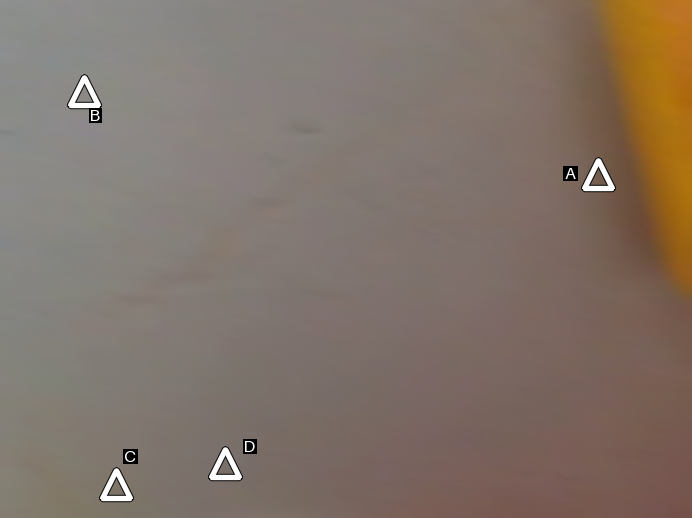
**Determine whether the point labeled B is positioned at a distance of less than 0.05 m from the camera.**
No

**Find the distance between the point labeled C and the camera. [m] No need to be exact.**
0.09 m

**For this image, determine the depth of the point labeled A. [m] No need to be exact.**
0.09 m

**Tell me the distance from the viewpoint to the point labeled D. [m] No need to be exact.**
0.09 m

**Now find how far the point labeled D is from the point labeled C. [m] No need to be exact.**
0.01 m

